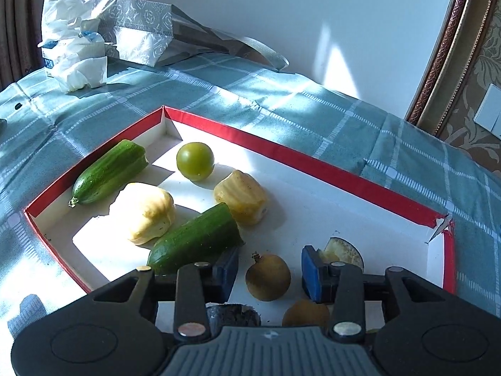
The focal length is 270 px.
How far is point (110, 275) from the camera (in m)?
0.16
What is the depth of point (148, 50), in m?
0.39
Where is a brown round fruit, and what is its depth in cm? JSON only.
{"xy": [268, 277], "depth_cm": 14.0}
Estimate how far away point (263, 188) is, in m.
0.24
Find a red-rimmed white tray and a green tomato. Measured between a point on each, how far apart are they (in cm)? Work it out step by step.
Red-rimmed white tray: at (307, 161), depth ≈ 23.9 cm
Green tomato: at (195, 161), depth ≈ 21.9 cm
Difference in the image plane ≈ 9.8 cm
Depth difference = 23.9 - 21.9 = 2.0 cm
Straight-line distance = sqrt(difference in the image plane^2 + depth difference^2) = sqrt(9.8^2 + 2.0^2) = 10.0 cm
